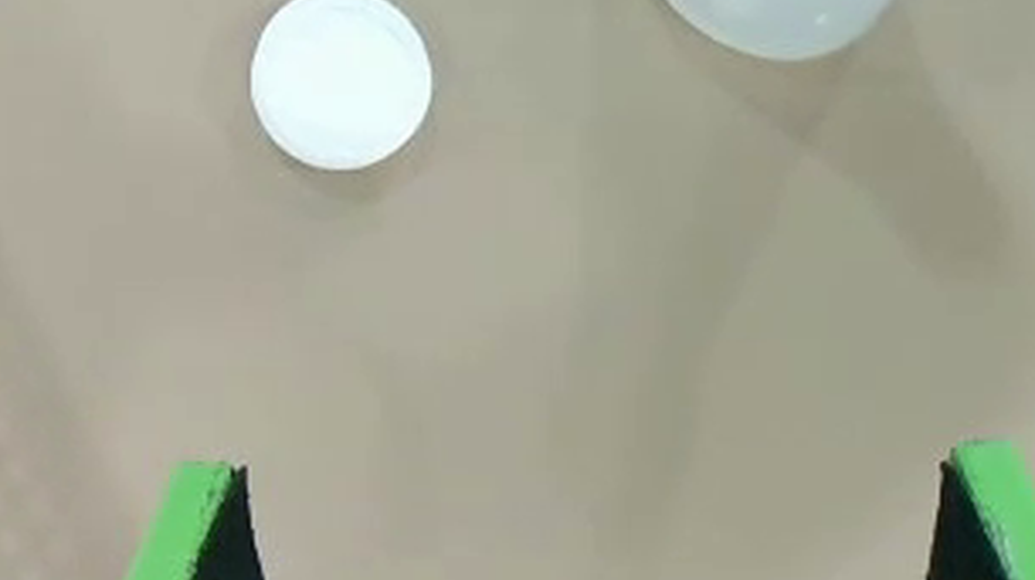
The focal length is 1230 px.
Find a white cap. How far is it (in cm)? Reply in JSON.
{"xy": [344, 62], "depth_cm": 35.5}
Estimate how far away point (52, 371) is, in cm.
30.7
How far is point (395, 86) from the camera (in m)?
0.360
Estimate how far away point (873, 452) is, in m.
0.398
